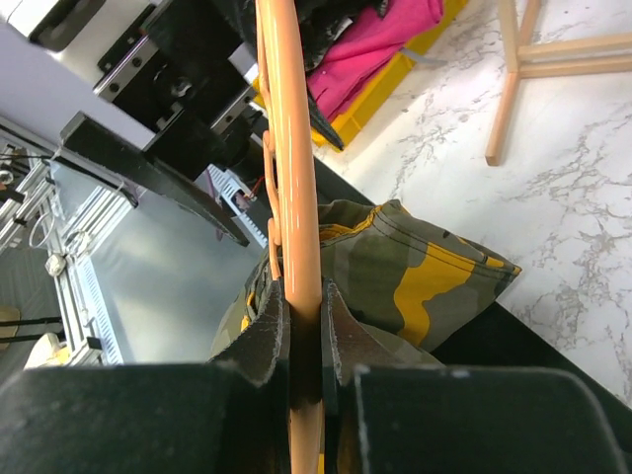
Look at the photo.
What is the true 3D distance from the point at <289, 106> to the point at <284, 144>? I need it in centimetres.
I'd say 1.1 cm.
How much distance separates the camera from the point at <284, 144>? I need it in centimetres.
The camera is 10.7 cm from the point at <284, 144>.
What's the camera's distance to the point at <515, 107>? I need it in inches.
Looks like 19.6 in.
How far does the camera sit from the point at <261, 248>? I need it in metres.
0.629 m from the camera.
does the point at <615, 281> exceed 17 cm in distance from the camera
Yes
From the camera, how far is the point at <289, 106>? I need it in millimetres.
106 mm.
